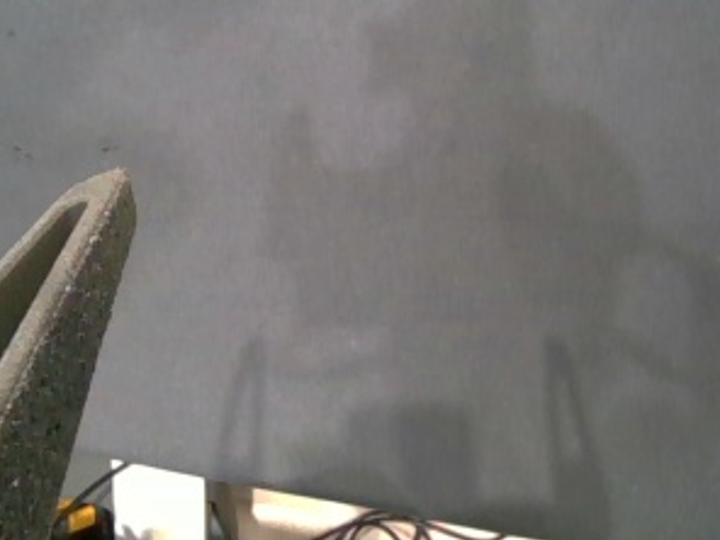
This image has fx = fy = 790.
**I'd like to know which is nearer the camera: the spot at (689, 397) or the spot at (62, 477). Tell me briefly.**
The spot at (62, 477), I think.

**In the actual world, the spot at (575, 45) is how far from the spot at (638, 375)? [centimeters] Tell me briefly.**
12.1 cm

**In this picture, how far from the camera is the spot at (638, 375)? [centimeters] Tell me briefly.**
That's 27.1 cm.

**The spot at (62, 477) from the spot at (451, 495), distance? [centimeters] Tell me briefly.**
It's about 18.7 cm.

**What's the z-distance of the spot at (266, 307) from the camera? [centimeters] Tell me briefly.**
27.4 cm, roughly.

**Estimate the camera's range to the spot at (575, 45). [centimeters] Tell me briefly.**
Roughly 28.7 cm.

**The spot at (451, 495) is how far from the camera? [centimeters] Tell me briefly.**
It's 26.6 cm away.

